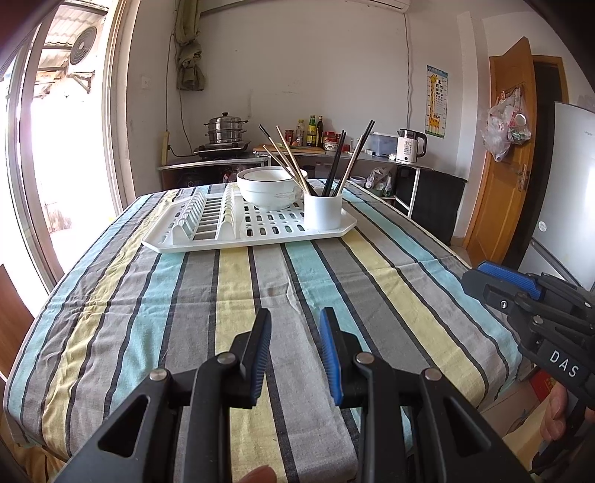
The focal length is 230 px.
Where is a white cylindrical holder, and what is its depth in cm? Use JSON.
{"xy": [321, 210], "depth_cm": 37.9}
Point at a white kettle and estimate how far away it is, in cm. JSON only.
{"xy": [408, 145], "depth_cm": 123.2}
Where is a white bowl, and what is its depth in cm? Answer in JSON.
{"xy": [265, 187], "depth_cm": 42.3}
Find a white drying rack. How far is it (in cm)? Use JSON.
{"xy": [199, 222], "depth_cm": 42.9}
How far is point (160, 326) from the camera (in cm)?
21.1
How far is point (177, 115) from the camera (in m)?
1.303
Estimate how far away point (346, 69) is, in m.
1.317
